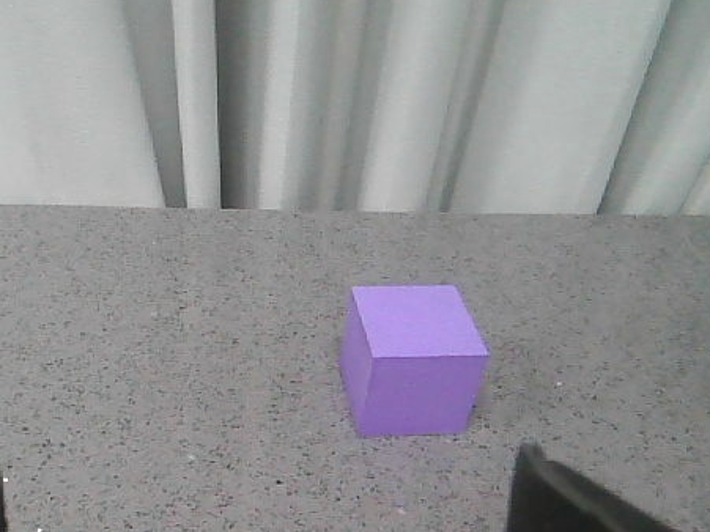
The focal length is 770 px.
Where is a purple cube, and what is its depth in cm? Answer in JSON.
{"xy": [414, 358], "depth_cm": 39.2}
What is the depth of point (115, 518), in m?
0.380
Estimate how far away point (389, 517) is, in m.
0.387
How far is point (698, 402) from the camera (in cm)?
46.3
